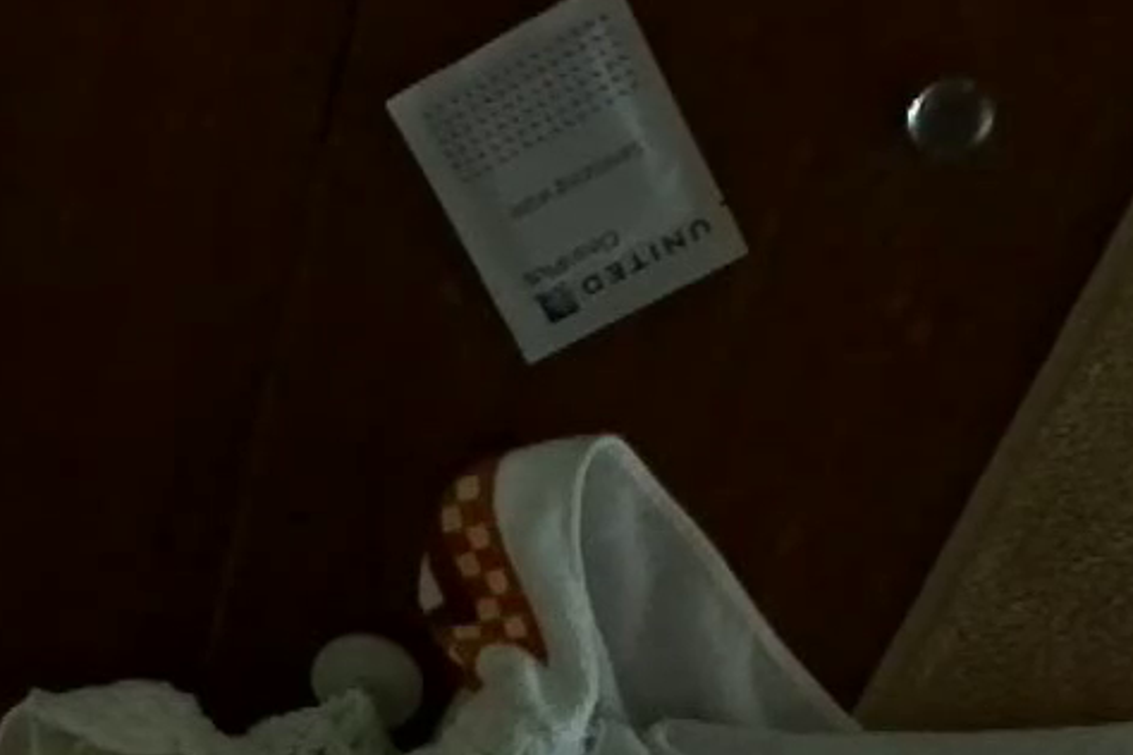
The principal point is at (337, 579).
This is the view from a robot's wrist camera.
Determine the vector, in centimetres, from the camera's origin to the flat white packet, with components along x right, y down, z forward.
(5.8, -10.7, 45.0)
